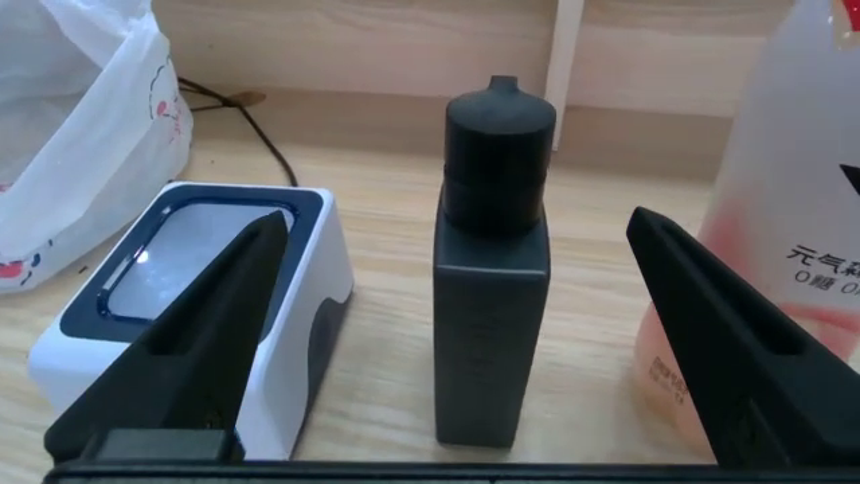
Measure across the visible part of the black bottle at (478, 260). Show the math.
Real size ≈ 3.5 cm
Edge pixels: (435, 259), (550, 263)
Size in pixels = √((550 - 435)² + (263 - 259)²) = 115 px
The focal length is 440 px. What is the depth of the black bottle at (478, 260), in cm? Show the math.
Distance = focal length · real size / size in pixels = 440 · 3.5 / 115 = 13.4 cm
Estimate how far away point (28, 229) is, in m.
0.25
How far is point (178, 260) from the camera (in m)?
0.19
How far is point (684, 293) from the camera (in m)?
0.10
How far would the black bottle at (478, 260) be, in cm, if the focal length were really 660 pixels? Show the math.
Distance = focal length · real size / size in pixels = 660 · 3.5 / 115 = 20.1 cm
